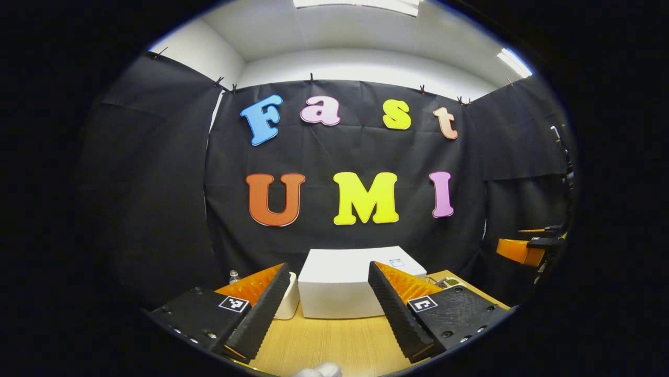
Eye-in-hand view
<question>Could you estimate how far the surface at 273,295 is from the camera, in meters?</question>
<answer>0.091 meters</answer>
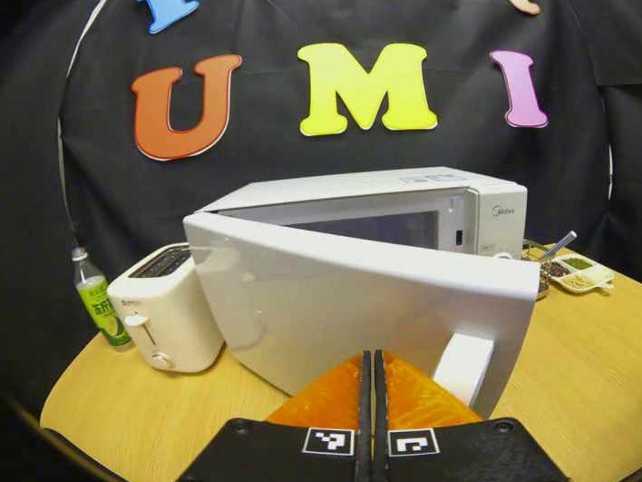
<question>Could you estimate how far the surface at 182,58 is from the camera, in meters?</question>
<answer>0.555 meters</answer>
